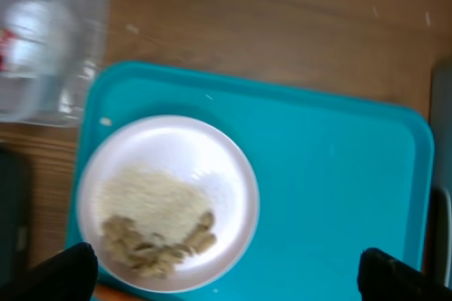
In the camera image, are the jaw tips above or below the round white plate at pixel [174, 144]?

below

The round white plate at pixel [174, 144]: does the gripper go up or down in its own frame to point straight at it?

down

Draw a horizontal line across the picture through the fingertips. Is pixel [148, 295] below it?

yes

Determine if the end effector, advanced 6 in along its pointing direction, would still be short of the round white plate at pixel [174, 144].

yes

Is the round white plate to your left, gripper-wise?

yes

